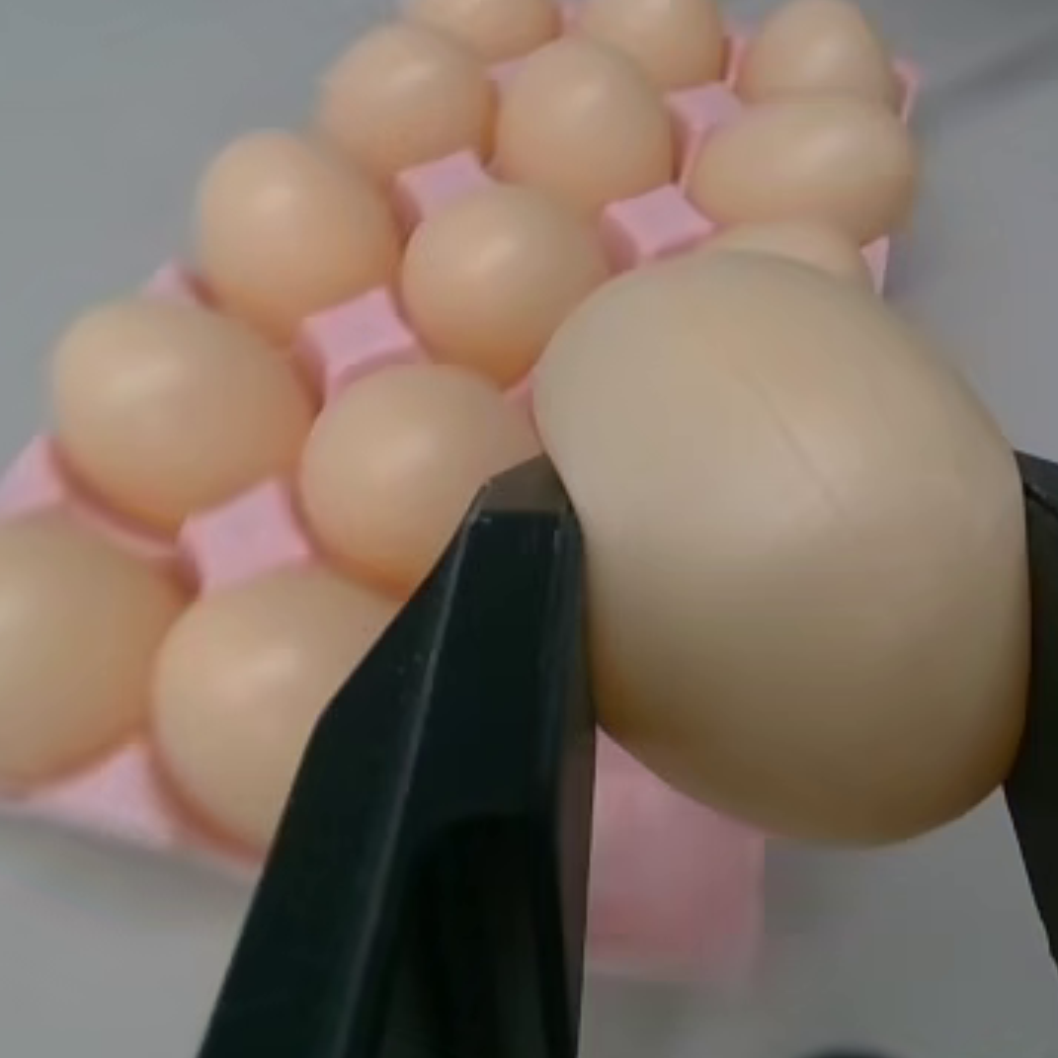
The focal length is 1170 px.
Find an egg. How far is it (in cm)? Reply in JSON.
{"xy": [798, 499], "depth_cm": 7.9}
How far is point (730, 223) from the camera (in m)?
0.232
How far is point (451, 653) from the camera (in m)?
0.069
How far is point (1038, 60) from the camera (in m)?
0.328
